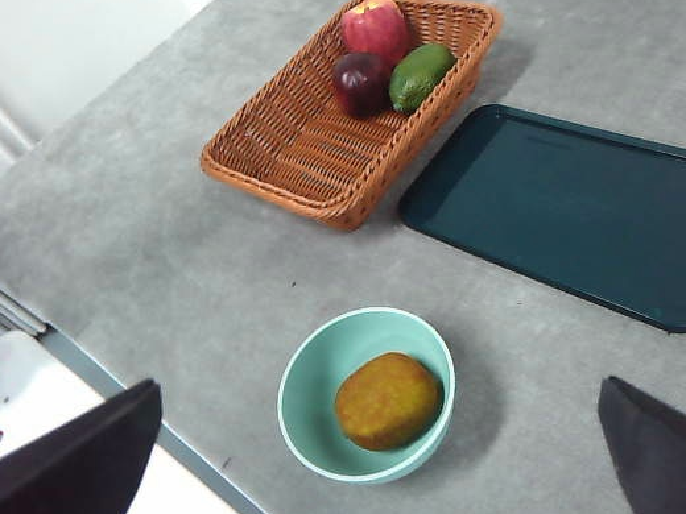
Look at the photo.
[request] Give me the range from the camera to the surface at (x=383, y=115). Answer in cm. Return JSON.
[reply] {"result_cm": 61.2}
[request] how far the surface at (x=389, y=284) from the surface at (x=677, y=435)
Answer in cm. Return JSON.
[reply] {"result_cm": 40.6}
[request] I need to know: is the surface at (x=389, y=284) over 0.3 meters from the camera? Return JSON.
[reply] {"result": true}
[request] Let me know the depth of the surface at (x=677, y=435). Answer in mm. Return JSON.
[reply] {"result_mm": 92}
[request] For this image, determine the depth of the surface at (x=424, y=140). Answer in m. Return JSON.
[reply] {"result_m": 0.568}
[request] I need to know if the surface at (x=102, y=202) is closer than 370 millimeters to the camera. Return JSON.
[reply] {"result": false}
